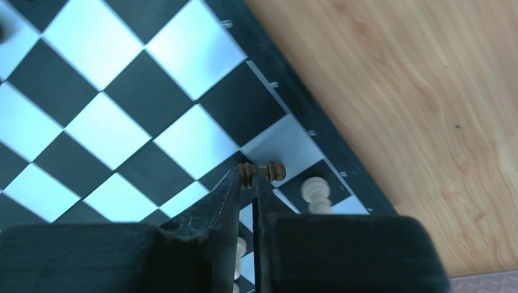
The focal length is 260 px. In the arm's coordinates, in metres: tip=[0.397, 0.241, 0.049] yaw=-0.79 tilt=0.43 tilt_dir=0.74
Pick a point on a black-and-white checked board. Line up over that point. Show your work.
Black-and-white checked board: pixel (153, 93)
Going straight down, the gripper lands at: (246, 166)
Gap right in the image ≈ -0.048 m
Gap up in the image ≈ 0.046 m
Image right, in the arm's axes = (cos(yaw), sin(yaw)) = (cos(-0.79), sin(-0.79)) = (0.704, -0.710)
Image up, in the arm's axes = (-sin(yaw), cos(yaw)) = (0.710, 0.704)
Move = gap right × image right + gap up × image up = -0.048 × (0.704, -0.710) + 0.046 × (0.710, 0.704) = (-0.001, 0.066) m
Goal = tip + move = (0.397, 0.241) + (-0.001, 0.066) = (0.396, 0.307) m
Distance to move = √((-0.001)² + 0.066²) = 0.066 m
Already lined up (within 0.02 m)? 0.066 ≥ 0.02, so no
